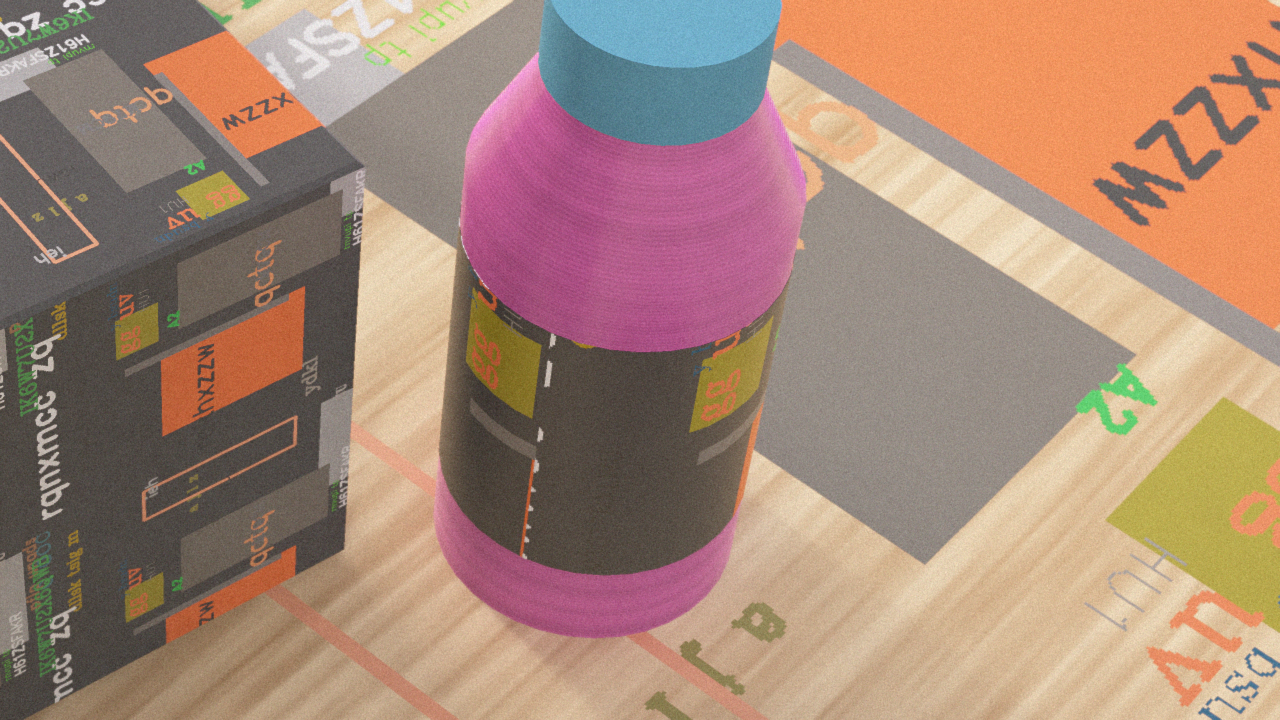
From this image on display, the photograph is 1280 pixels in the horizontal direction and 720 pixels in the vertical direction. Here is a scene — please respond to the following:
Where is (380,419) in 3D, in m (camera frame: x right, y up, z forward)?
(-0.041, -0.009, 0.434)

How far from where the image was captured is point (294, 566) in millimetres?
408

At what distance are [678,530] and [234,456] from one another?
64mm

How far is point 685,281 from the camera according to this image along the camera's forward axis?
0.357m

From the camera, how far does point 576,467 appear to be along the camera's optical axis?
382mm

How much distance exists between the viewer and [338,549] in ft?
1.355

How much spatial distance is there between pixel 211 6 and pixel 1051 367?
0.538ft

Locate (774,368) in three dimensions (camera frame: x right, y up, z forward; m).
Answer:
(0.022, -0.001, 0.451)

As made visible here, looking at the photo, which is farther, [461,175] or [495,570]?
[461,175]

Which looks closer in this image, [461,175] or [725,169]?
[725,169]

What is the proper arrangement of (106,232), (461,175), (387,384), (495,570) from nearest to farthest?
(106,232)
(495,570)
(387,384)
(461,175)

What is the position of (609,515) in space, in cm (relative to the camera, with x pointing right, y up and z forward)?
(-0.4, -2.2, 38.8)

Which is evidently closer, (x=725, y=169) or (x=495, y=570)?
(x=725, y=169)

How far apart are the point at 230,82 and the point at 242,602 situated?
83mm

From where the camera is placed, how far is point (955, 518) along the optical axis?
0.433 m

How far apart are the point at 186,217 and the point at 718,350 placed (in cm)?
7.3

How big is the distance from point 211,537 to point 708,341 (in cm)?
7.8

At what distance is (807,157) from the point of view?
487mm

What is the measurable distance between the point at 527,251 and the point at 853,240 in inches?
4.98

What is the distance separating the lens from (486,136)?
36.7 cm

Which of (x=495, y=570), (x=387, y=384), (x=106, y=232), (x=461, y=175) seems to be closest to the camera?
(x=106, y=232)

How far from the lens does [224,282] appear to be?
0.354 metres

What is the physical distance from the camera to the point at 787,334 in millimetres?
457
